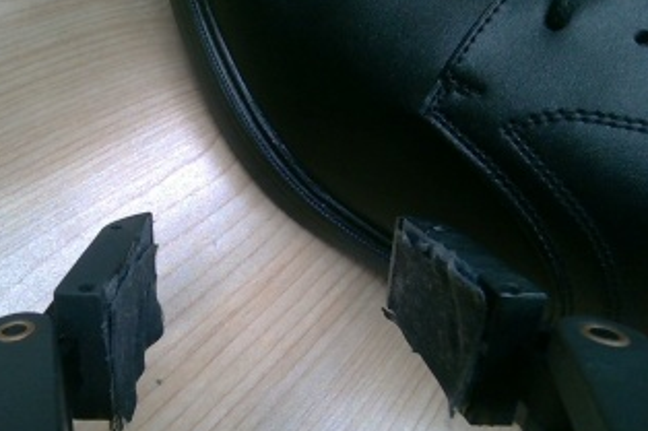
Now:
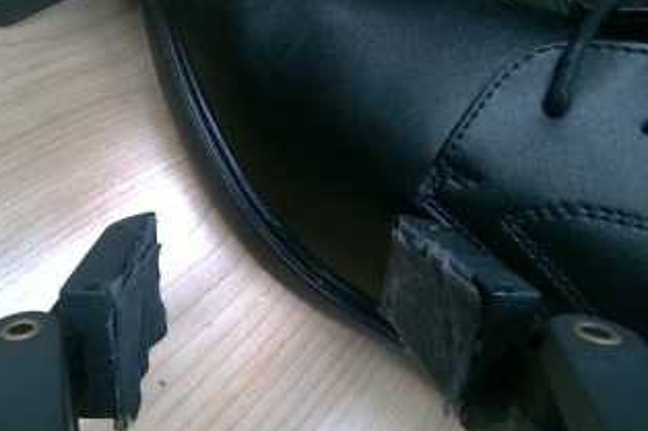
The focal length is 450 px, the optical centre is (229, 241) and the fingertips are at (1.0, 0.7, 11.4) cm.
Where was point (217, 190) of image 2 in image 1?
[227, 117]
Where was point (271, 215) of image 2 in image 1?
[279, 140]
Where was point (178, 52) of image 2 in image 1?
out of view
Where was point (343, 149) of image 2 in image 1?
[353, 68]
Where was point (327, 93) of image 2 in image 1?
[340, 14]
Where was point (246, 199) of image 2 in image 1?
[255, 122]
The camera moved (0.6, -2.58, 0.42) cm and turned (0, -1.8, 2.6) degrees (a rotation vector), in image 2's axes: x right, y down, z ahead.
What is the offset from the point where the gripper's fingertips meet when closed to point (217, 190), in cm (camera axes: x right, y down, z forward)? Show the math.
Match in image 1: (227, 117)
Lens distortion: small
With the camera's turn undone = (227, 117) rotated by (0, 1.8, -2.6) degrees = (236, 117)
Shift in y = 117 − 190 = -73 px
Pixels from centre = 117 − 241 = -124 px
Depth = (focal length × move down − pixels from centre × move ahead) / shift = (450 × (-2.58) − (-124) × 0.42) / (-73) = (-1161 − (-52.08)) / (-73) = -1108.92 / (-73) = 15.2 cm
Right of the camera = (x − centre x) × depth / focal length = (217 − 229) × 15.2 / 450 = -0.4 cm
Down from the camera = (y − centre y) × depth / focal length = (190 − 241) × 15.2 / 450 = -1.7 cm
Offset = (right, down, depth) − fingertips = (-0.4, -1.7, 15.2) − (1.0, 0.7, 11.4) = (-1.4, -2.4, 3.8) cm
If I closed now, would that point be between the fingertips? no
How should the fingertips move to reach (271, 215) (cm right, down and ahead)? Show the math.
Match in image 1: (279, 140)
Lens distortion: small
With the camera's turn undone = (279, 140) rotated by (0, 1.8, -2.6) degrees = (289, 137)
Shift in y = 137 − 215 = -78 px
Pixels from centre = 137 − 241 = -104 px
Depth = (focal length × move down − pixels from centre × move ahead) / shift = (450 × (-2.58) − (-104) × 0.42) / (-78) = (-1161 − (-43.68)) / (-78) = -1117.32 / (-78) = 14.3 cm
Right of the camera = (x − centre x) × depth / focal length = (271 − 229) × 14.3 / 450 = 1.3 cm
Down from the camera = (y − centre y) × depth / focal length = (215 − 241) × 14.3 / 450 = -0.8 cm
Offset = (right, down, depth) − fingertips = (1.3, -0.8, 14.3) − (1.0, 0.7, 11.4) = (0.3, -1.5, 2.9) cm
If I closed now, would that point be between the fingertips? no
